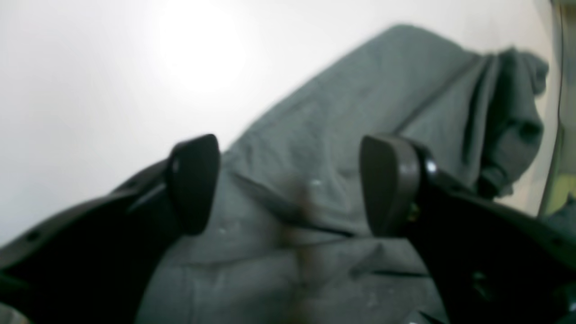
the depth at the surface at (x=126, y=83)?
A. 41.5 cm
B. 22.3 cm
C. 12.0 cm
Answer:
C. 12.0 cm
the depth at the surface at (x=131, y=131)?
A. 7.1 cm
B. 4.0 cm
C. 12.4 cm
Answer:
C. 12.4 cm
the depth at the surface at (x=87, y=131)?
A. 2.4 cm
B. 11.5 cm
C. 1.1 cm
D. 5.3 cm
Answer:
B. 11.5 cm
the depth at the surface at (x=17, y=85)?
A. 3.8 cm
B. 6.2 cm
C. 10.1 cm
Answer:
C. 10.1 cm
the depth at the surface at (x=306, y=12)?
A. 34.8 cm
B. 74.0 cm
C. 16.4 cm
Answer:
C. 16.4 cm
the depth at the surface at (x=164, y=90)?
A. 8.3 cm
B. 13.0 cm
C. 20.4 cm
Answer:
B. 13.0 cm
